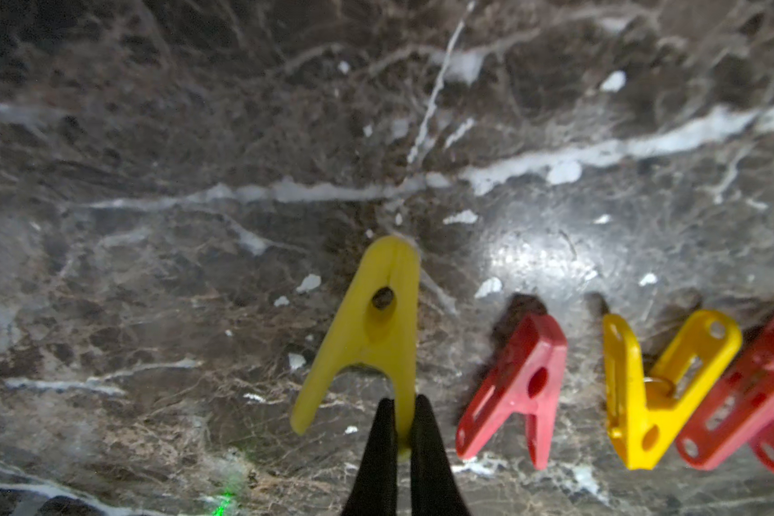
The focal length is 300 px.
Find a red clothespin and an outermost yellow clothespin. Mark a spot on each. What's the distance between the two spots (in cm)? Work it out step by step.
Red clothespin: pixel (520, 387), depth ≈ 8.9 cm
Outermost yellow clothespin: pixel (649, 404), depth ≈ 9.1 cm
Gap in the image plane ≈ 4.1 cm
Depth gap = 9.1 − 8.9 = 0.2 cm
Total distance = √(gap in the image plane² + depth gap²) = √(4.1² + 0.2²) = 4.1 cm
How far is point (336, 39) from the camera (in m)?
0.07
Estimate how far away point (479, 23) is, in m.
0.07
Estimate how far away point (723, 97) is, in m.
0.07
